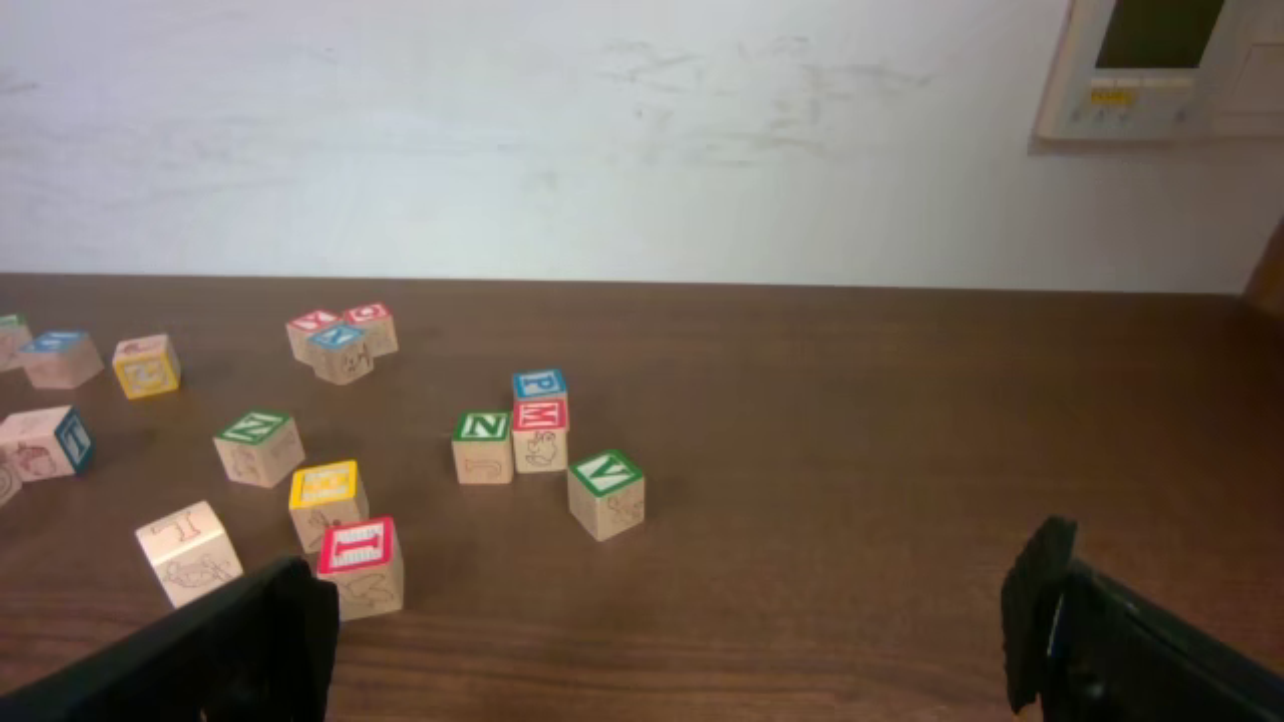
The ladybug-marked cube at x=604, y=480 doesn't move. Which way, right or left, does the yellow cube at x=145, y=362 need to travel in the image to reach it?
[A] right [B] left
A
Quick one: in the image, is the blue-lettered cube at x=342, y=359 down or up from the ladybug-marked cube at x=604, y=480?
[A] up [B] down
A
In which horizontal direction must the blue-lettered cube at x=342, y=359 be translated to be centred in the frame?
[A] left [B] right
B
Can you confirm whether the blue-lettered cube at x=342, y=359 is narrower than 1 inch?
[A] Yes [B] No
B
